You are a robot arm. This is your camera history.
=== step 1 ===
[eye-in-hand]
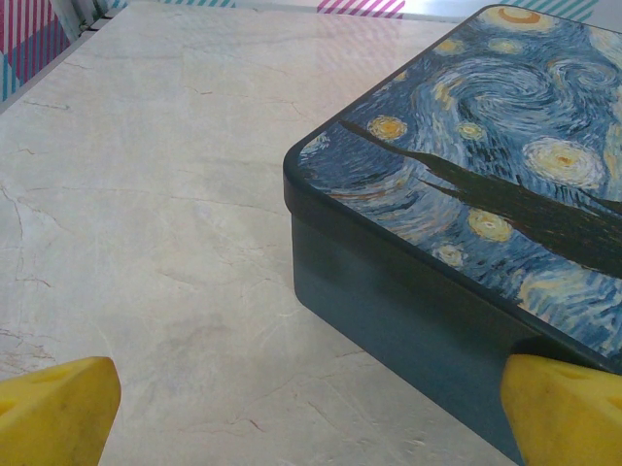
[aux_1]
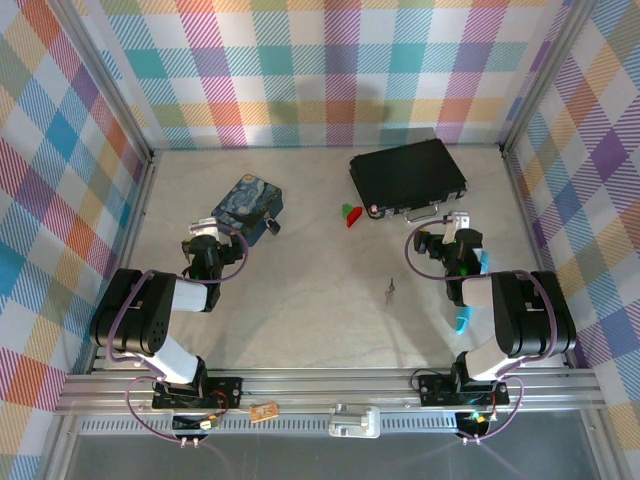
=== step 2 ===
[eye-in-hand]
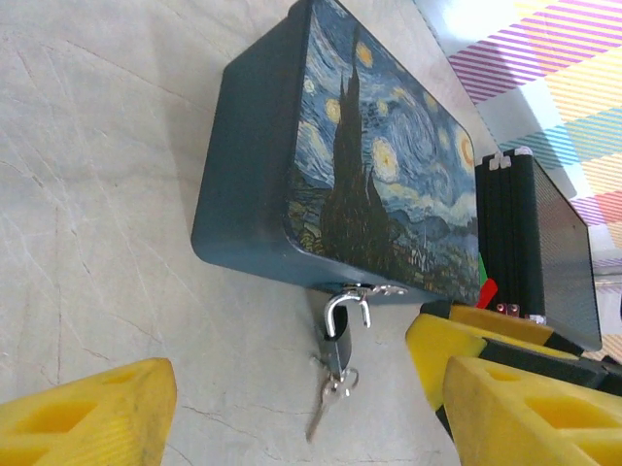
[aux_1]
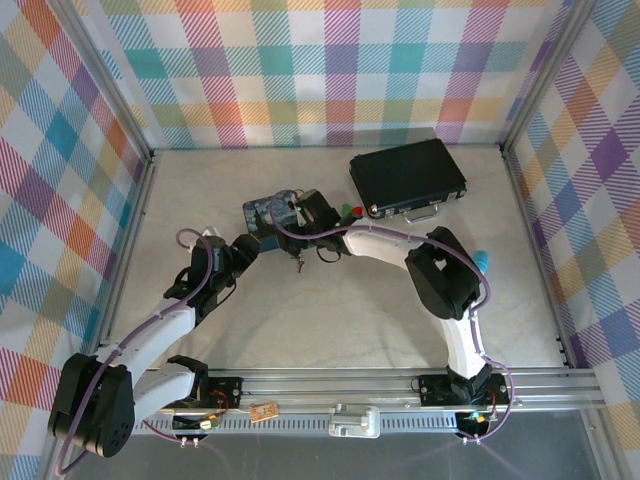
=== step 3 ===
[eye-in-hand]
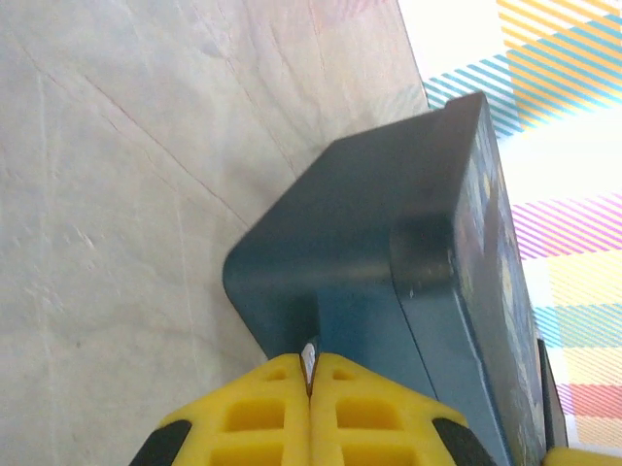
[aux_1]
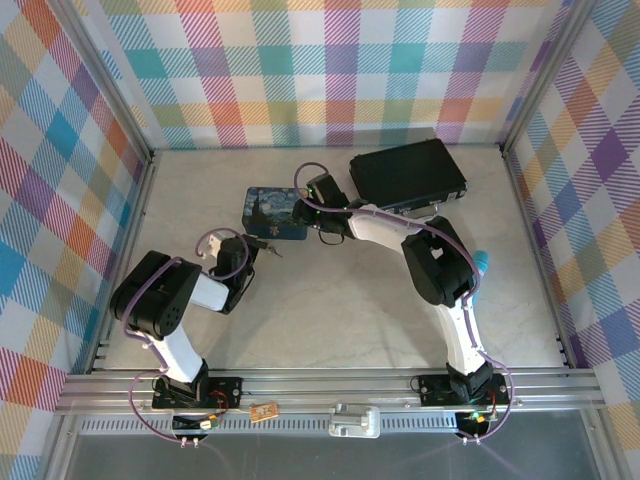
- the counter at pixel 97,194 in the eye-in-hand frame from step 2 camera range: 165 mm
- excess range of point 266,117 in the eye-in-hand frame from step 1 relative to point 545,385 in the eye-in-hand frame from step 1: 181 mm
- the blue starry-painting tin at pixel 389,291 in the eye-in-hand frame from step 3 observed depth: 94 mm
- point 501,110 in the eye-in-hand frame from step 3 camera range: 397 mm
